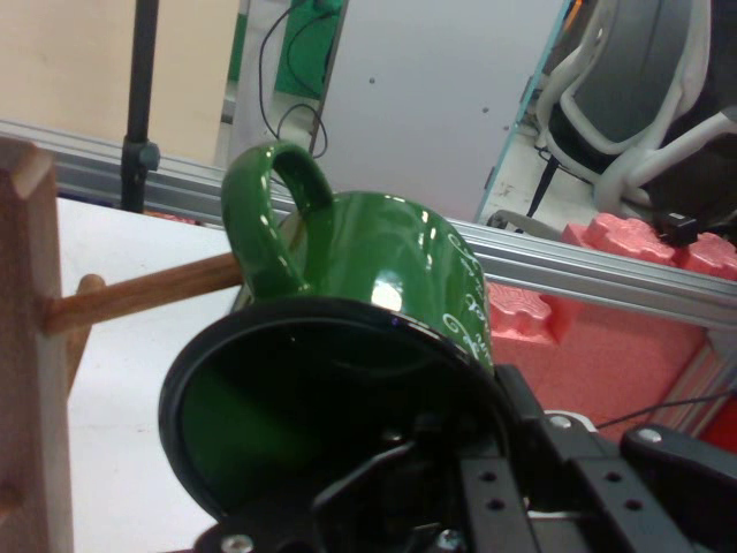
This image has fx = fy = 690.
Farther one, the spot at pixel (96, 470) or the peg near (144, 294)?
the spot at pixel (96, 470)
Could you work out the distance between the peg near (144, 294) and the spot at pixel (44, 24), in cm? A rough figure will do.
86 cm
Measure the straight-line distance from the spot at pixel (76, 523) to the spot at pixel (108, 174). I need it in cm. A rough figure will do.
52 cm
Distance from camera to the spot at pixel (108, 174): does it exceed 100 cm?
no
